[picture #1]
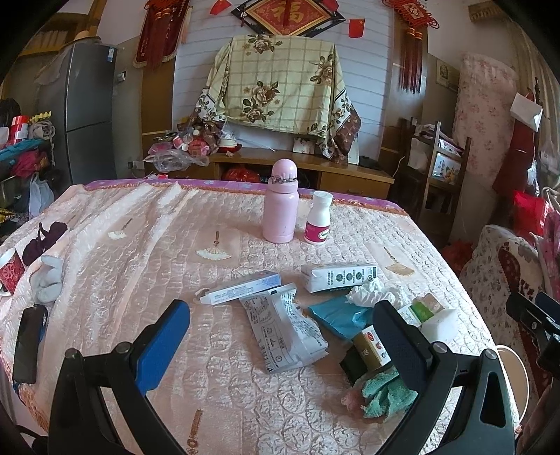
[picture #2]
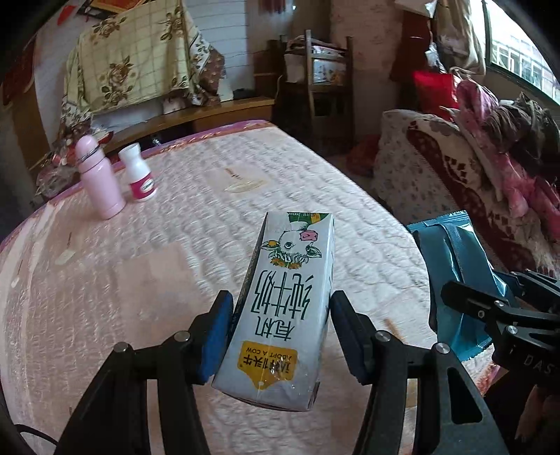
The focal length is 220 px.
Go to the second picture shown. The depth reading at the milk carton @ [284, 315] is 10 cm.
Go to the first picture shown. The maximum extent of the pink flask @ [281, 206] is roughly 17 cm.
